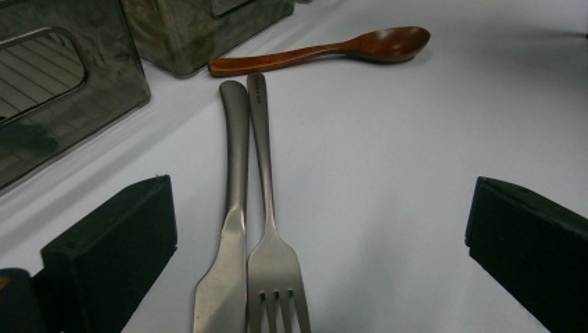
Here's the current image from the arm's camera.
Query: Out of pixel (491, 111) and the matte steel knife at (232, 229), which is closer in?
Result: the matte steel knife at (232, 229)
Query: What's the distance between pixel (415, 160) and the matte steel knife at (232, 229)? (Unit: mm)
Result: about 116 mm
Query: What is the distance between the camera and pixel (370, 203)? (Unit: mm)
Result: about 162 mm
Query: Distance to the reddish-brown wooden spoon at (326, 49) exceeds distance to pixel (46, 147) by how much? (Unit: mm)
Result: about 79 mm
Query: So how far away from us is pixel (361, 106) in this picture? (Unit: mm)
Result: about 213 mm
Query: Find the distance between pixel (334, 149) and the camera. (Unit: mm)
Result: about 185 mm
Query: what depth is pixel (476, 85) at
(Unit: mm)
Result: about 241 mm
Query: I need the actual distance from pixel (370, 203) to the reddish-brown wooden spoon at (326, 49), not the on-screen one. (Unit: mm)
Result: about 136 mm
